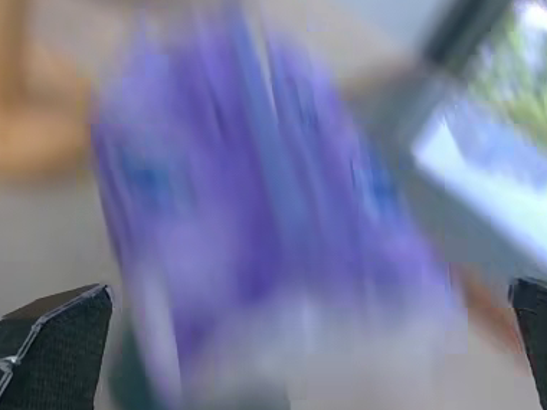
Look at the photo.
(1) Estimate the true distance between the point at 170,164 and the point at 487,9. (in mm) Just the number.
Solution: 827
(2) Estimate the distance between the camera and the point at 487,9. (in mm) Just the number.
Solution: 870
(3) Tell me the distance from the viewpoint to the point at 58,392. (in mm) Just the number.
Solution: 76
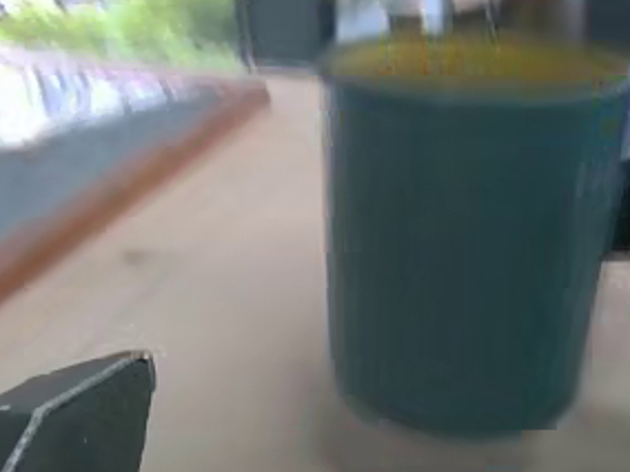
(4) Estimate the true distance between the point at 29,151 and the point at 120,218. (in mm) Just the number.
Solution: 72
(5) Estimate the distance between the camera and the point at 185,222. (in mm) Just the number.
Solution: 446
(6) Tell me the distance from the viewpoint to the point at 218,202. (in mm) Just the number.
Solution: 463
